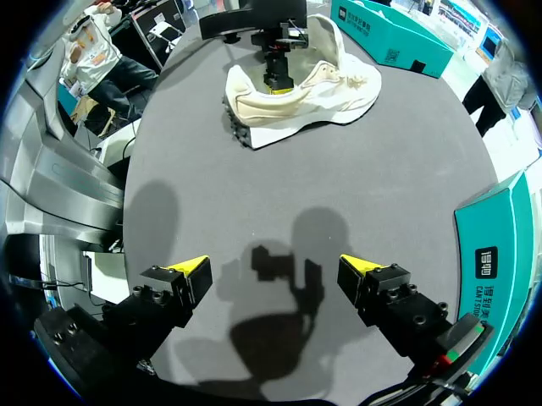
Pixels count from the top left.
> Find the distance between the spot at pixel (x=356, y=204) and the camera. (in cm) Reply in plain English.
The spot at pixel (x=356, y=204) sits about 23.1 cm away.
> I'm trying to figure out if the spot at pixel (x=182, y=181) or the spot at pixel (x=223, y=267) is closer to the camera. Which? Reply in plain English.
Closer: the spot at pixel (x=223, y=267)
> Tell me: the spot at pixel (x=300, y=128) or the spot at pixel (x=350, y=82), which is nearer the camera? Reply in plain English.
The spot at pixel (x=350, y=82) is the nearer one.
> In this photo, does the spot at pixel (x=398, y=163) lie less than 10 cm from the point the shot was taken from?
No
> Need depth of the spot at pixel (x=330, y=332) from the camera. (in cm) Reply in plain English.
18.2 cm from the camera.
